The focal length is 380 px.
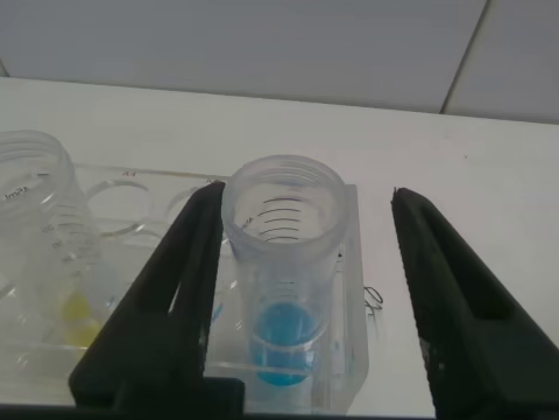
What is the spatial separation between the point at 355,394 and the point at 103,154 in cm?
23.9

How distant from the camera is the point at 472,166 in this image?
291 millimetres

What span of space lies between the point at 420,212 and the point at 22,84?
0.375 meters

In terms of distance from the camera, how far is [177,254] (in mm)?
97

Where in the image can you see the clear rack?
[141, 222]

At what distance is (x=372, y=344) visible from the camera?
0.192 meters

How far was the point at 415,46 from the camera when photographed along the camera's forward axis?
0.298 meters

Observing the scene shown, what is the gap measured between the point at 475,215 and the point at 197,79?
0.820 ft

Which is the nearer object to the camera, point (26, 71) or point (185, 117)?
point (185, 117)

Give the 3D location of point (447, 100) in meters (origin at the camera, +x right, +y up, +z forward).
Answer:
(0.147, 0.095, 0.330)

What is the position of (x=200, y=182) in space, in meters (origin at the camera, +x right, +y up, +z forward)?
(-0.056, 0.019, 0.267)

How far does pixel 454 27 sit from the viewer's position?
285 mm

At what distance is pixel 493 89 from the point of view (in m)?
0.318

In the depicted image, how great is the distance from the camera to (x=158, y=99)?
33.5 centimetres

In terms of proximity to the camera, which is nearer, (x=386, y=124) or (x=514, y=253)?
(x=514, y=253)

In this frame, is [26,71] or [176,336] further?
[26,71]

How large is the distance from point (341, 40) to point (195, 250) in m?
0.258

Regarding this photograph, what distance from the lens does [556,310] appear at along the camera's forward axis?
20.9 cm
